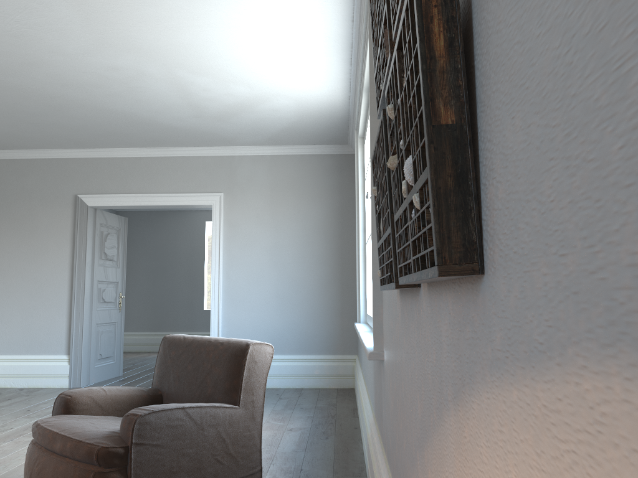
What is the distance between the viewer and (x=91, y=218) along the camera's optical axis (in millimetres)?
6526

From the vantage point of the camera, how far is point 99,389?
2816 millimetres

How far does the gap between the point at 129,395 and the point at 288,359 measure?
3391 mm

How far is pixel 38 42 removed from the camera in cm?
376

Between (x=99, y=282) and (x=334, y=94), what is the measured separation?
3.82 meters

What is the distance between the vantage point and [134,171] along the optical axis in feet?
21.3

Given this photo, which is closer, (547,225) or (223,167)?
(547,225)

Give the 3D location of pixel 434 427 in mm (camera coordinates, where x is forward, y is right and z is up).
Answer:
(1062, 222, -370)

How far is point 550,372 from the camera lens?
1.54 ft

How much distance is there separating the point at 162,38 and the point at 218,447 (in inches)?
105

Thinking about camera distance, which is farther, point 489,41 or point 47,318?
point 47,318

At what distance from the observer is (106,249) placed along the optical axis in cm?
681

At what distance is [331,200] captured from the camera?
635 centimetres

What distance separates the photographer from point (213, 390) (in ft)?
8.87

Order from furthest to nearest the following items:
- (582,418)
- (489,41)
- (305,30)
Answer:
(305,30), (489,41), (582,418)

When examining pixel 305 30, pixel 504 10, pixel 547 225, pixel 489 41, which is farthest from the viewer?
pixel 305 30

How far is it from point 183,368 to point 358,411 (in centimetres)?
219

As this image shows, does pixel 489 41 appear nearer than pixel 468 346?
Yes

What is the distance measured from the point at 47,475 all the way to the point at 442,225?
2252mm

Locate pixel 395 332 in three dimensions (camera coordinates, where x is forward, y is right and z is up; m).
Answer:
(1.81, 0.25, -0.32)

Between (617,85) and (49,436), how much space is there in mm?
2584

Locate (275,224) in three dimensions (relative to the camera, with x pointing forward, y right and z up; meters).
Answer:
(6.35, -0.50, 0.12)

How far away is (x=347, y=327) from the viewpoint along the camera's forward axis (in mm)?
6188
